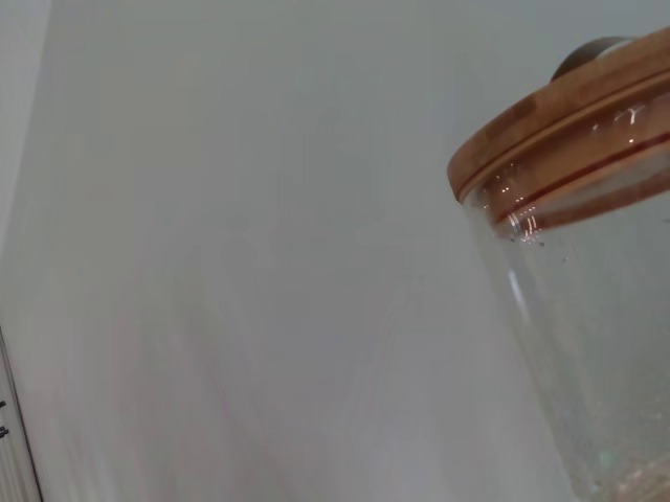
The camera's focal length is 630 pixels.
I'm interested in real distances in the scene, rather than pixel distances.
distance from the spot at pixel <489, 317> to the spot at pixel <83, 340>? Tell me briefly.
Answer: Close to 140.0 cm.
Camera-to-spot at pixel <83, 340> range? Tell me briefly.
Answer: Around 169.9 cm.
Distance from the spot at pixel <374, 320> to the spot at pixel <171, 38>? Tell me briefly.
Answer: My estimate is 61.4 cm.
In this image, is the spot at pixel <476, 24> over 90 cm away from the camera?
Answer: no
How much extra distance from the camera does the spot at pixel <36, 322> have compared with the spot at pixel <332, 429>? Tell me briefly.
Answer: 131.4 cm more distance.
